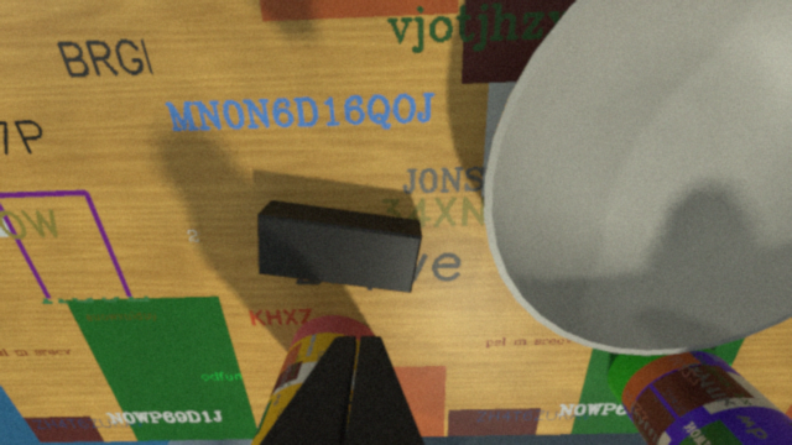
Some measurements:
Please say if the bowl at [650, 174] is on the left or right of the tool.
right
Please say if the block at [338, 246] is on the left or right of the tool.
left
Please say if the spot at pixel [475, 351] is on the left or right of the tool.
right
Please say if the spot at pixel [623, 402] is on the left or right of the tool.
right
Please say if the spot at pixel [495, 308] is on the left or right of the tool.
right
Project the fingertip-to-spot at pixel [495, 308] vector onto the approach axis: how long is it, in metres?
0.092
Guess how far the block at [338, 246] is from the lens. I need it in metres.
0.157
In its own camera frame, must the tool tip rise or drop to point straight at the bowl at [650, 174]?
up
